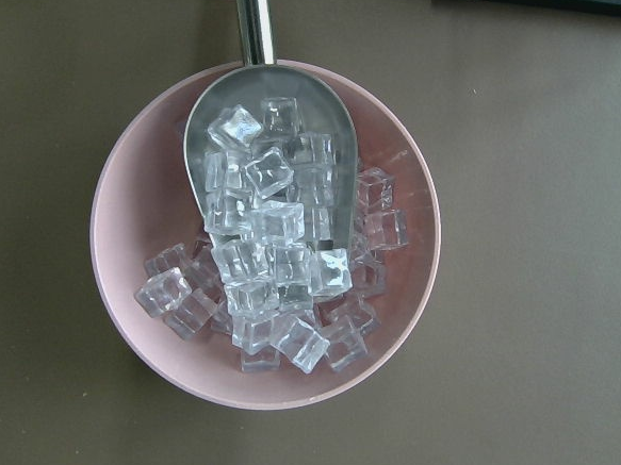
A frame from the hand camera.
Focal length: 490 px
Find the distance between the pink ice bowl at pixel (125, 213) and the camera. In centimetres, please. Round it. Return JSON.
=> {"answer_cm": 30}
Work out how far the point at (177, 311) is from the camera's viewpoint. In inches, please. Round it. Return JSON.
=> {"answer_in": 12}
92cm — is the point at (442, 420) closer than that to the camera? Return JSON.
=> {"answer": true}
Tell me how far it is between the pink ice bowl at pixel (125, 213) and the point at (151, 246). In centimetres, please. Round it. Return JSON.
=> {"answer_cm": 4}
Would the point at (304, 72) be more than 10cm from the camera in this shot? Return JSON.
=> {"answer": true}
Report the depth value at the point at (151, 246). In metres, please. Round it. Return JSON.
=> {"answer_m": 0.33}
